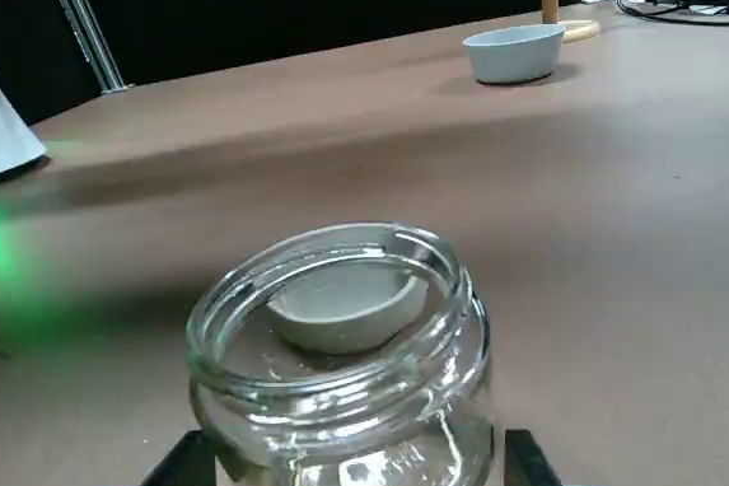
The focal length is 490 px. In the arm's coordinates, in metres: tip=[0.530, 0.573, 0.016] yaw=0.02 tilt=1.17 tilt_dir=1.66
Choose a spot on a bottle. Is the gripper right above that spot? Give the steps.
Bottle: pixel (341, 396)
Where the gripper would land: (372, 469)
Gap right in the image ~ 0.005 m (as if seen from straight overhead; perspective puts the point's pixel left of the landing spot)
Gap up in the image ~ -0.023 m (as if seen from straight overhead; perspective puts the point's pixel above the landing spot)
Image right, in the arm's axes = (cos(yaw), sin(yaw)) = (cos(0.02), sin(0.02)) = (1.000, 0.020)
Image up, in the arm's axes = (-sin(yaw), cos(yaw)) = (-0.020, 1.000)
Move = gap right * image right + gap up * image up = 0.005 * (1.000, 0.020) + (-0.023) * (-0.020, 1.000) = (0.005, -0.023) m
Target = tip + move = (0.530, 0.573) + (0.005, -0.023) = (0.535, 0.550) m
Distance to move = sqrt(0.005**2 + (-0.023)**2) = 0.024 m
Lined up (within 0.02 m)? 0.024 >= 0.02, so no
